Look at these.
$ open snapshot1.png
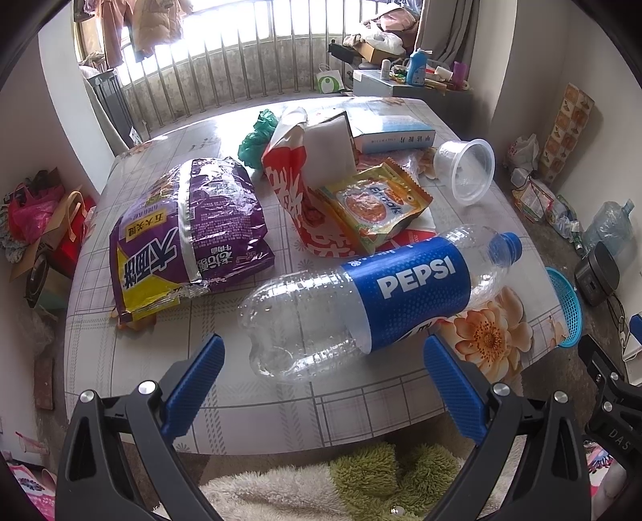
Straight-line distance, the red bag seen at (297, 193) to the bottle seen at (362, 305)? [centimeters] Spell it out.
eleven centimetres
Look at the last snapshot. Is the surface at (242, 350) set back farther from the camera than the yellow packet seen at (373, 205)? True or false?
false
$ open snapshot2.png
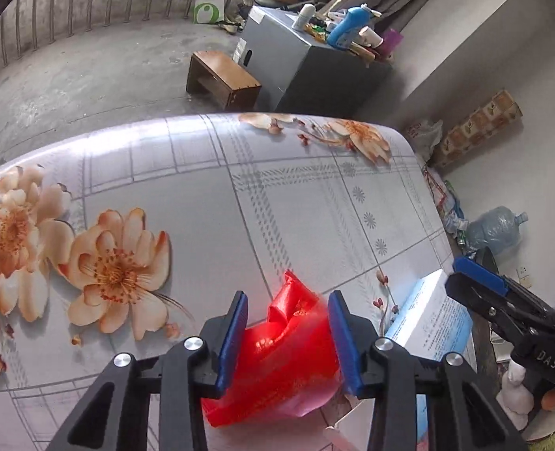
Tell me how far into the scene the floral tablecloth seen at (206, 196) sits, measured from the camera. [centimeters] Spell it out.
fifteen centimetres
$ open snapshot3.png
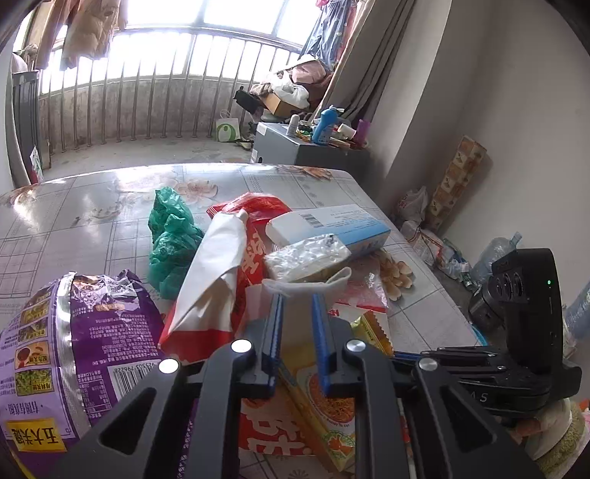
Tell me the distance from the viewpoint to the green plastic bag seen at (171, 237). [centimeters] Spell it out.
sixteen centimetres
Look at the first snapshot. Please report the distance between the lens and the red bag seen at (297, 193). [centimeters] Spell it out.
nineteen centimetres
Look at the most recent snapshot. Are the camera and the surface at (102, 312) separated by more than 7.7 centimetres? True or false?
true
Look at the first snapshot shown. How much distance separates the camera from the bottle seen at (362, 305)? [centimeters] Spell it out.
thirteen centimetres
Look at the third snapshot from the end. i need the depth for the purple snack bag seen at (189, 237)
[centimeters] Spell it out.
nineteen centimetres
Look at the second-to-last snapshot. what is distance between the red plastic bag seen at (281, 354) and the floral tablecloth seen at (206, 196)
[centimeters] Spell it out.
ten centimetres
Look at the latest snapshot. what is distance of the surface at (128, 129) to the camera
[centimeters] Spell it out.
one hundred forty-seven centimetres
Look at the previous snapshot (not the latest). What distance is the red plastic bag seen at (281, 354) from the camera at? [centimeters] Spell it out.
ten centimetres
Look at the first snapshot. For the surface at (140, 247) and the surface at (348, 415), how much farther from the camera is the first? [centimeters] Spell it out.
four centimetres
